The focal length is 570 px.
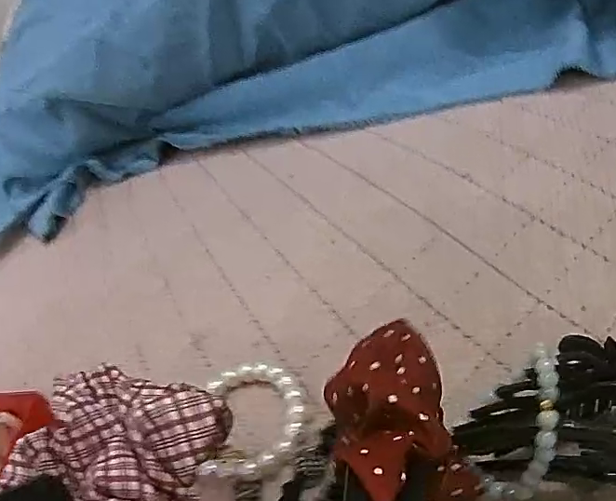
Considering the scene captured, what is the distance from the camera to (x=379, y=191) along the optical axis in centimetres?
33.1

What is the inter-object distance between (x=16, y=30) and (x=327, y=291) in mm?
666

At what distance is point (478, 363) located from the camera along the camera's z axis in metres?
0.217

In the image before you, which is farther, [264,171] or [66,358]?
[264,171]

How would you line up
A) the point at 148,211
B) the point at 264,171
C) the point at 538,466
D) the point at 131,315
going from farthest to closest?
the point at 148,211 > the point at 264,171 > the point at 131,315 > the point at 538,466

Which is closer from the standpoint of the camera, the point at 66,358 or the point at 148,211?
the point at 66,358

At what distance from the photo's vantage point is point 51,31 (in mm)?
611

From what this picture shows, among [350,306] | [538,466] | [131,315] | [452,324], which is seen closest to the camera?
[538,466]

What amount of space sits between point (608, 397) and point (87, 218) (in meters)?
0.487

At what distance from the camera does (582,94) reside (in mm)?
315

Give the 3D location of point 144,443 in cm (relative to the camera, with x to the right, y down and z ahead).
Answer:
(-5.2, 5.8, 16.5)

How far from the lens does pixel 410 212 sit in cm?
30.4

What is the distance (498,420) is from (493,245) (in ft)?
0.396

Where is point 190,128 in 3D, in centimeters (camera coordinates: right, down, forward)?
(-11.0, -11.4, 51.9)

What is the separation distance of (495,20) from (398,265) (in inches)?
8.73

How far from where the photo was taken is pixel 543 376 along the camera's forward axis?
153 mm

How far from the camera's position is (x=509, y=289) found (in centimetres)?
23.6

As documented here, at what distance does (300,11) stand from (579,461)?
38.4cm

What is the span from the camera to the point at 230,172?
0.442 m

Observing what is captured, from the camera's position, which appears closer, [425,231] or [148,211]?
[425,231]

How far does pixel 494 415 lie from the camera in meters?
0.158

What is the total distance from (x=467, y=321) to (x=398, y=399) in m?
0.118

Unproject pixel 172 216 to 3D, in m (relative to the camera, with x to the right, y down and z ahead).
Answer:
(-0.105, -0.028, 0.435)
